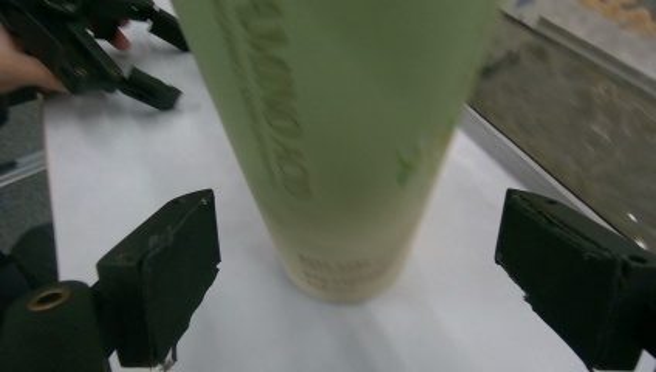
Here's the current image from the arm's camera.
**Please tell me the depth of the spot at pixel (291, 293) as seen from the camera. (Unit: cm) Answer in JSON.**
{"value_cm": 19.1}

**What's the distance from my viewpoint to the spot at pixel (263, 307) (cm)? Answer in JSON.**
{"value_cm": 18.8}

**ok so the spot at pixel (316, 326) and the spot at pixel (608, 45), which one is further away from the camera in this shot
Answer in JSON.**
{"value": "spot at pixel (608, 45)"}

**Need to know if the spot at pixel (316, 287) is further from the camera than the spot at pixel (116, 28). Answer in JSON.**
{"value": false}

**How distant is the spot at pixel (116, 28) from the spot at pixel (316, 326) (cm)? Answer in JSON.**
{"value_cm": 29.8}

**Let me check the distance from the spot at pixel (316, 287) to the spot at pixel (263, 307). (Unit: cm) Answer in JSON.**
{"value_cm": 4.0}

